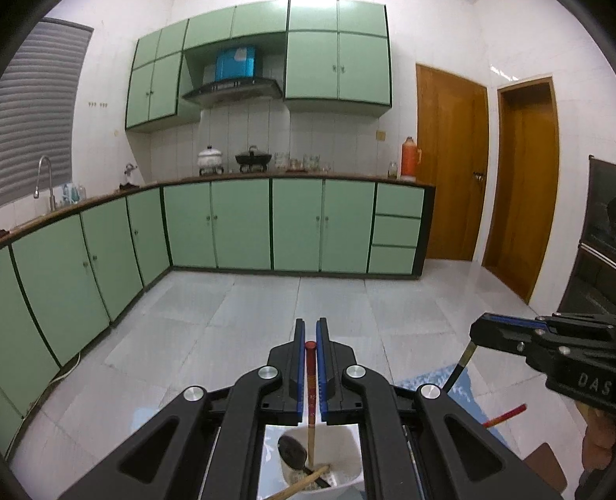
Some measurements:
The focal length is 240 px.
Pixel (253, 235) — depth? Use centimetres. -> 177.6 cm.
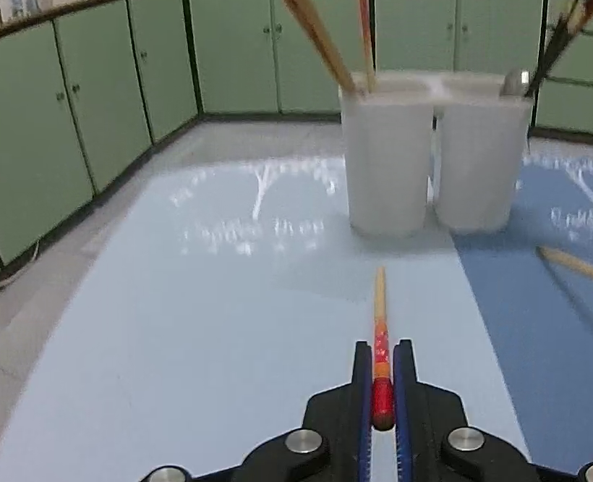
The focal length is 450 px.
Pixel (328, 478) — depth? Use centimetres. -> 7.0 cm.
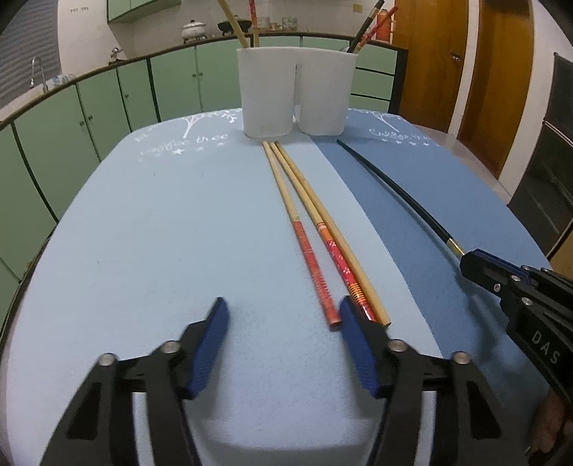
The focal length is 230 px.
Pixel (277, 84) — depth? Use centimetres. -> 23.9 cm.
